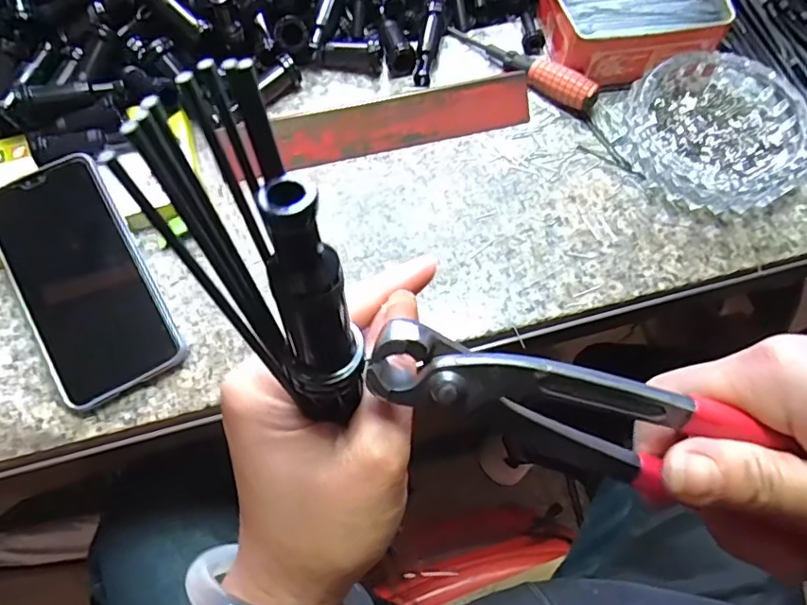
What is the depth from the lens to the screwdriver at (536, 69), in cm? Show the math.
Edge pixels: (448, 28), (595, 101)
Real size across the line of sight: about 12.6 cm
Size in the image = sqrt((595 - 448)^2 + (101 - 28)^2) = 164 px
Focal length: about 540 px
Depth = focal length * real size / size in the image = 540 * 12.6 / 164 = 41.5 cm
